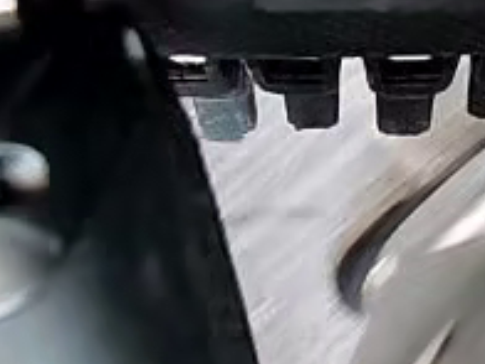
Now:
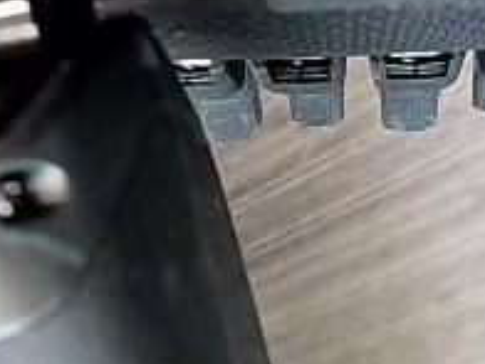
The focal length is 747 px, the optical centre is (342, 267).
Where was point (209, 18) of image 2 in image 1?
on the gripper
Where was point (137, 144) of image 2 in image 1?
on the gripper
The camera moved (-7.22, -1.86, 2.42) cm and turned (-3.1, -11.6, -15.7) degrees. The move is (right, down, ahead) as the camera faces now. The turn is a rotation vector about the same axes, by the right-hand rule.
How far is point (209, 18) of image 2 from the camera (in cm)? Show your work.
In image 1: it moves with the camera, so can't triangulate
Estimated depth ≈ 8.1 cm
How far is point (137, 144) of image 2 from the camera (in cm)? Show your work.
In image 1: it moves with the camera, so can't triangulate
Estimated depth ≈ 5.2 cm
